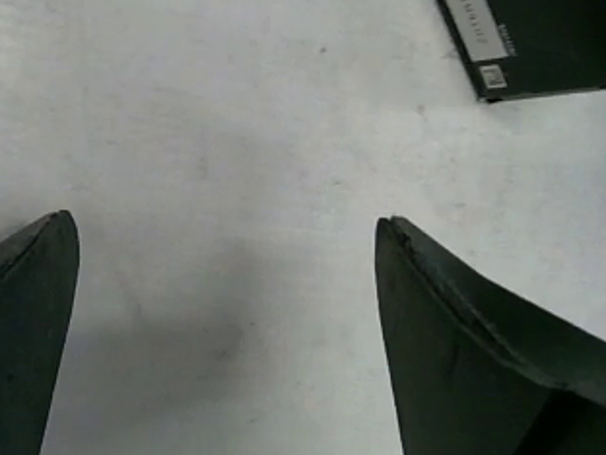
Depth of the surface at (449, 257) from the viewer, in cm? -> 11.9
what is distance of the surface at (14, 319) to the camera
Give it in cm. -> 11.1
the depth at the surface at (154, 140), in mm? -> 176
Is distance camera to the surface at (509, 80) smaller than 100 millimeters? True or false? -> False
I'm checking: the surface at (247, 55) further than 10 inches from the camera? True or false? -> False
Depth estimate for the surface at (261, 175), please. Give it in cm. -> 19.3
